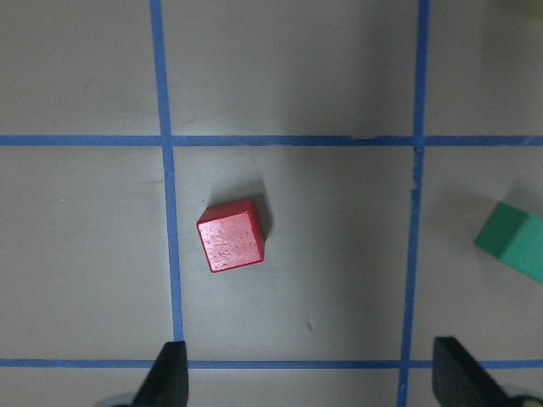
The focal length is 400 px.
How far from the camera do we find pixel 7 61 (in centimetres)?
36.4

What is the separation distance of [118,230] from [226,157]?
13.0 cm

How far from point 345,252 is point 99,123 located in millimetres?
266

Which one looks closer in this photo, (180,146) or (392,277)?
(180,146)

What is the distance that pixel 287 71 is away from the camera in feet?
1.20

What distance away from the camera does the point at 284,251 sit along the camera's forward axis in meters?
0.40

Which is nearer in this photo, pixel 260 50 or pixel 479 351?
pixel 260 50

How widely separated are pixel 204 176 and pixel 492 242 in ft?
0.91

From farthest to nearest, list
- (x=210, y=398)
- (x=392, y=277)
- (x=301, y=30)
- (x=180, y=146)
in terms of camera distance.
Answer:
(x=210, y=398) > (x=392, y=277) > (x=180, y=146) > (x=301, y=30)

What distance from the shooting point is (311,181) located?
38.8 cm

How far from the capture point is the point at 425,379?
43.5 centimetres

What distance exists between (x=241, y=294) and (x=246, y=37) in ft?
0.81

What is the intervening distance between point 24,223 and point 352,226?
1.058ft

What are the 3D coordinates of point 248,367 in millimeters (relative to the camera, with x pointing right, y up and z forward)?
(-25, -177, 435)

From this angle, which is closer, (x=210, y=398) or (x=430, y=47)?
(x=430, y=47)

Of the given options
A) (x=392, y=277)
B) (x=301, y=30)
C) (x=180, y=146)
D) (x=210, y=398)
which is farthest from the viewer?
(x=210, y=398)

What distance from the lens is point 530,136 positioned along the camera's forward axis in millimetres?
377

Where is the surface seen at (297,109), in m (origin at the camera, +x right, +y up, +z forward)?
(0.024, 0.087, 0.373)

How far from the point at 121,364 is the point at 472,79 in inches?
17.75

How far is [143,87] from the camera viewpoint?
0.37 metres

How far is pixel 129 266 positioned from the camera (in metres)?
0.41

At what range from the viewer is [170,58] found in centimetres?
36.3

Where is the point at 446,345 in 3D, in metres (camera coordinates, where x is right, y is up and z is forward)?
(0.059, -0.048, 0.135)
